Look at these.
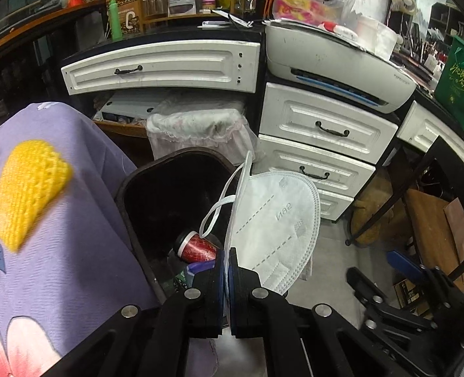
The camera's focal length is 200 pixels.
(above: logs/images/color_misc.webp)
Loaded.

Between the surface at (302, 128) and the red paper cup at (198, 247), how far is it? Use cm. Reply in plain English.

roughly 45.1cm

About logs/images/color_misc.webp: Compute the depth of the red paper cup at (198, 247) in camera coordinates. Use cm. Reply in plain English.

The camera is 48.9cm from the red paper cup at (198, 247).

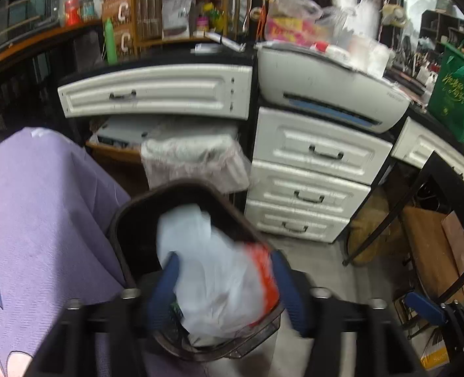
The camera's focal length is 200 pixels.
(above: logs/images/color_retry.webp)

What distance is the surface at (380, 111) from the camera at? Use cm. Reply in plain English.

It's roughly 38.1cm from the lens.

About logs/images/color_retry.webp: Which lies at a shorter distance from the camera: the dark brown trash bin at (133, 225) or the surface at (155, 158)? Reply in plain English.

The dark brown trash bin at (133, 225), it seems.

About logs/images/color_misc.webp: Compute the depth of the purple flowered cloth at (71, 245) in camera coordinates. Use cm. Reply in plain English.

8.6cm, roughly.

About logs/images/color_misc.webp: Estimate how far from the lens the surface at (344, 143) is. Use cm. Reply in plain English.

55.5cm from the camera.

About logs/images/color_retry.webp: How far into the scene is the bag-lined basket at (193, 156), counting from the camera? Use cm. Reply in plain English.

It's 61.0cm away.

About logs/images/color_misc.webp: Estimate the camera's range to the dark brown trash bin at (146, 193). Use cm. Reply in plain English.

Somewhere near 37.7cm.

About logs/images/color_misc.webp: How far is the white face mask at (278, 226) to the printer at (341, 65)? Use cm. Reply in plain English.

Roughly 44.3cm.

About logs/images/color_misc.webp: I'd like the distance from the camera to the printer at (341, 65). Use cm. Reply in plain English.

35.3cm, roughly.

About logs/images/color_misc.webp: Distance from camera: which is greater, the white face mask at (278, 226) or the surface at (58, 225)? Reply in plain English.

the white face mask at (278, 226)

